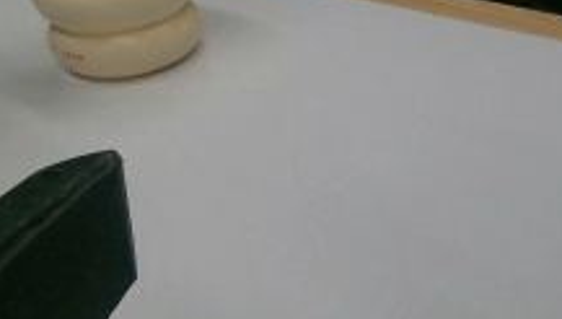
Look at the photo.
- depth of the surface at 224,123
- 33.6 cm
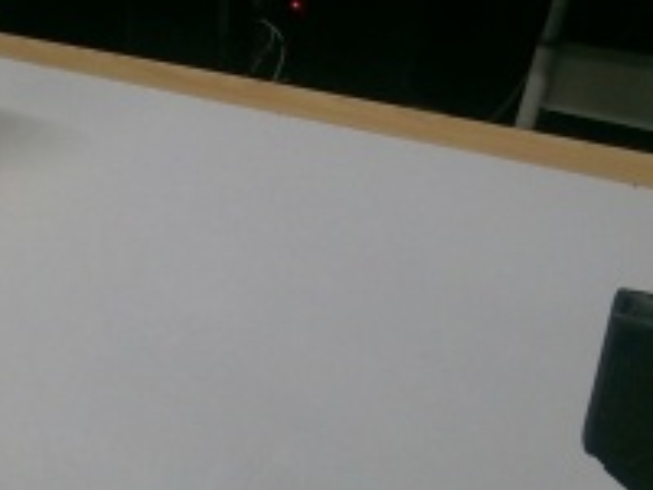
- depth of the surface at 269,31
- 198.1 cm
